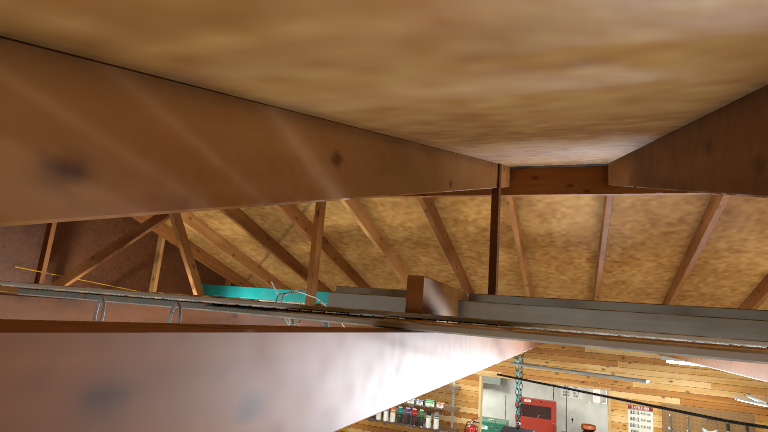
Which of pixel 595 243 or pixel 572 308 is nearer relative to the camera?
pixel 572 308

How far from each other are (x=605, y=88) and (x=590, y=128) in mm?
470

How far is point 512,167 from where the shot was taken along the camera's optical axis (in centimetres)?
326.0

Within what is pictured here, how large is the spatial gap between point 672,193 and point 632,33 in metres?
2.916

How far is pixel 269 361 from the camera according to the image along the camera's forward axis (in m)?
0.516

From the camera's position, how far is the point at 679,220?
11.402 ft

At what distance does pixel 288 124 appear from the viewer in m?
0.696

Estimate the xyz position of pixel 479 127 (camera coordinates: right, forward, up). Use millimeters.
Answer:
(188, 968, 174)

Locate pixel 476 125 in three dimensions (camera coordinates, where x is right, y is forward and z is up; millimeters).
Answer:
(176, 934, 172)

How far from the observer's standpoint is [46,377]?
296 mm

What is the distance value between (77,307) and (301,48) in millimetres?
1674

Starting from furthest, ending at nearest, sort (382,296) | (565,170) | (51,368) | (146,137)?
(565,170)
(382,296)
(146,137)
(51,368)

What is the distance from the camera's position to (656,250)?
3.919 meters

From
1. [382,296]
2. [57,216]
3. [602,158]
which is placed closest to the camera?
[57,216]

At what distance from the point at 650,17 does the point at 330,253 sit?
4.708m

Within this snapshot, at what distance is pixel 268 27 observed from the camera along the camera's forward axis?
34.0cm

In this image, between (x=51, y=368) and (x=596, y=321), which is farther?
(x=596, y=321)

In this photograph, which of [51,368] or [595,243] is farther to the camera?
[595,243]

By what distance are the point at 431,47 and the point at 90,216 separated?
0.314 metres

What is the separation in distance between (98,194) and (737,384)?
6.905 m

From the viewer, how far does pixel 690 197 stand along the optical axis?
3210 millimetres

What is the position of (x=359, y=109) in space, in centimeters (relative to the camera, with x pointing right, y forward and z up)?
(-3.5, 71.1, 15.4)

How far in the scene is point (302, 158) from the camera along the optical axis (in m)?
0.732
